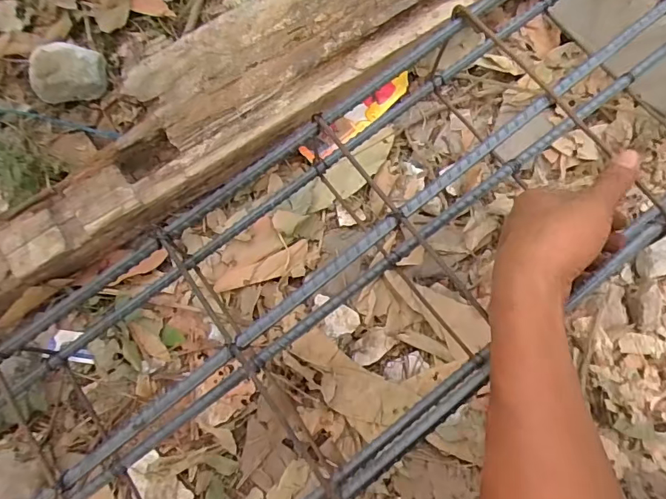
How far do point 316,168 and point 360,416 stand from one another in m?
0.255

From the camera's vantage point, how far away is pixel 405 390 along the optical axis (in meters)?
0.489

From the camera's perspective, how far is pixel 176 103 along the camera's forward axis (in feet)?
1.675

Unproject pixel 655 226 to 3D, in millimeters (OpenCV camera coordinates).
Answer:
(234, -17, 344)

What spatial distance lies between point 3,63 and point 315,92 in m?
0.403

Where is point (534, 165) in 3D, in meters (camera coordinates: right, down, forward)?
(0.239, -0.100, 0.562)

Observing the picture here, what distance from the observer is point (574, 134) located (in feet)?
1.808

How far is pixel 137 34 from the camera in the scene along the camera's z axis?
0.598 m

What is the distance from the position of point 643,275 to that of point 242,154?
45.3 centimetres

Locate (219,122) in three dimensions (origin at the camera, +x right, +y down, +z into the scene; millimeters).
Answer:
(-122, -136, 509)

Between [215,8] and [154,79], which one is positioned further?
[215,8]

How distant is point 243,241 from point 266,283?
54 mm

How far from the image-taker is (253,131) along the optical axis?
20.03 inches

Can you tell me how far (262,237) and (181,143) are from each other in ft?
0.434

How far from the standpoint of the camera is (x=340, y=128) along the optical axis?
57.1 cm

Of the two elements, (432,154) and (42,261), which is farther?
(432,154)

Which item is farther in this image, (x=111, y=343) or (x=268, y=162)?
(x=111, y=343)

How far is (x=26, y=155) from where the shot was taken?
54.9 centimetres

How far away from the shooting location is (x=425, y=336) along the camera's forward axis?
513mm

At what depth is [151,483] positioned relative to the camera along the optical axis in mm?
474

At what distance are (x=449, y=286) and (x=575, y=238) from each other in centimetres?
24.6

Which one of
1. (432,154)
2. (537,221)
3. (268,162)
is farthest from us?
(432,154)

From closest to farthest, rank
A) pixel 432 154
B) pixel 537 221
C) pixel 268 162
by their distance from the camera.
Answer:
pixel 537 221 → pixel 268 162 → pixel 432 154
